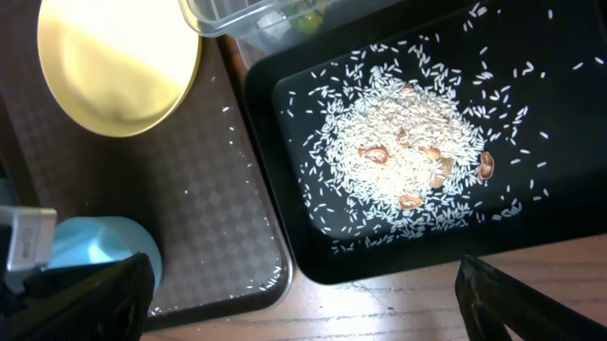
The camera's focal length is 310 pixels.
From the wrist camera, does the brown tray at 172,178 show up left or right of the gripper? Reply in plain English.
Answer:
Left for the brown tray at 172,178.
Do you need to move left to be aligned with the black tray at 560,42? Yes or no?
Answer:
No
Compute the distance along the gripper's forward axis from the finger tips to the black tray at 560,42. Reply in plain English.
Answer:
Looks like 0.17 meters.
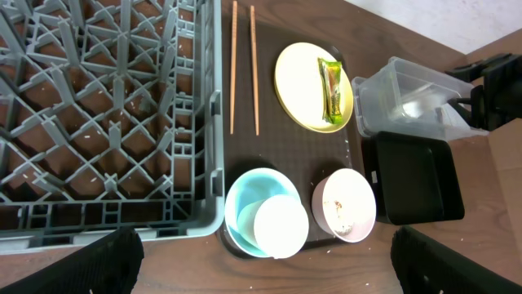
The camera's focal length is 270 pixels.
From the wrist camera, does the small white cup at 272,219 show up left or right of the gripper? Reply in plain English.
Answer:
Right for the small white cup at 272,219.
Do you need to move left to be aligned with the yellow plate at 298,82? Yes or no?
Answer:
No
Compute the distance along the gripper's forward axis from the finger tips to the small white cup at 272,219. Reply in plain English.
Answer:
Looks like 0.18 meters.
